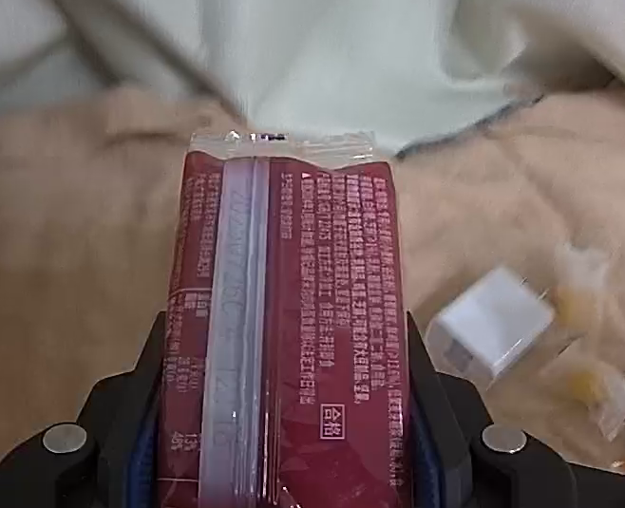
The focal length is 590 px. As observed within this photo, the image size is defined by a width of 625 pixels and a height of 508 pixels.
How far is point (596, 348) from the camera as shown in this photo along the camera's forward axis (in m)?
0.262

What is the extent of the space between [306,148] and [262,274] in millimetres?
28

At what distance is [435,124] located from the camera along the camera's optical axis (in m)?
0.350

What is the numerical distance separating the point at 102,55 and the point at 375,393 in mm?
286

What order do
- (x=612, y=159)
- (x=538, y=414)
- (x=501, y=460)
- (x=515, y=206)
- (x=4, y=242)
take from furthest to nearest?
1. (x=612, y=159)
2. (x=515, y=206)
3. (x=4, y=242)
4. (x=538, y=414)
5. (x=501, y=460)

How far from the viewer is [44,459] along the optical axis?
0.248 ft

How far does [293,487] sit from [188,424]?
0.019m

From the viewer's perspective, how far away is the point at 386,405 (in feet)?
0.302

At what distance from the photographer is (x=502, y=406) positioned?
243mm

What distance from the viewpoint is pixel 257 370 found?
0.091 metres

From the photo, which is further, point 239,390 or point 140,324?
point 140,324

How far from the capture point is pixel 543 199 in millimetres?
321

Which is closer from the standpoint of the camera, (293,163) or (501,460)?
(501,460)

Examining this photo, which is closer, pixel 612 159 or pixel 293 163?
pixel 293 163

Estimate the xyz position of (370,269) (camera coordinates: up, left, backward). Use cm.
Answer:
(-0.3, -1.0, -10.2)

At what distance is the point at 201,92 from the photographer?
323mm

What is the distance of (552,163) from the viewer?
0.340m

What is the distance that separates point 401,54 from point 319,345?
0.989 ft

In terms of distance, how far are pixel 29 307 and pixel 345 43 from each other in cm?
23.2

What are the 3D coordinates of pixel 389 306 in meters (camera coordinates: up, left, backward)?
(-0.009, -0.013, -0.099)

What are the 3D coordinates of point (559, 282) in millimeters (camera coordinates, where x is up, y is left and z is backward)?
(-17, -125, -279)

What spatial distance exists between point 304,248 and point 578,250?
0.733 ft

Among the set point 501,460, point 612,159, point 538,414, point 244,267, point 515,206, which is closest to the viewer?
point 501,460
